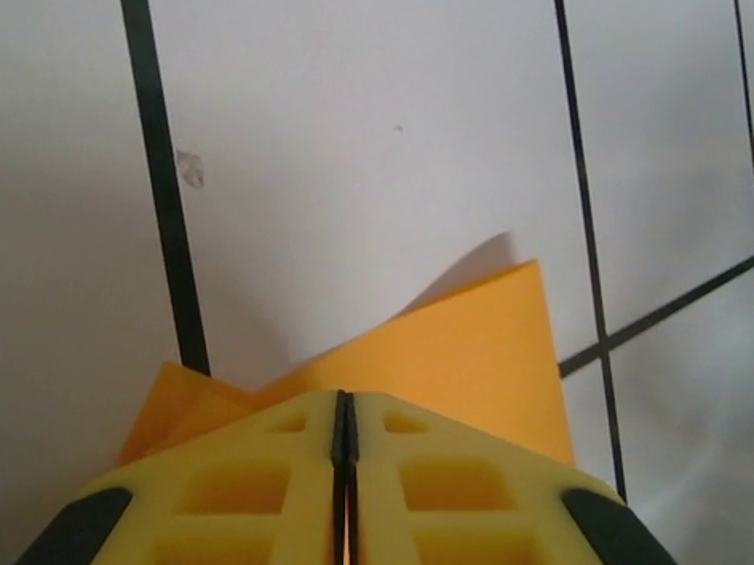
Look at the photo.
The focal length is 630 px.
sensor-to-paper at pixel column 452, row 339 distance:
11.6 centimetres
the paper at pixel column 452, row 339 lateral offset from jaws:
Right 2.0 centimetres
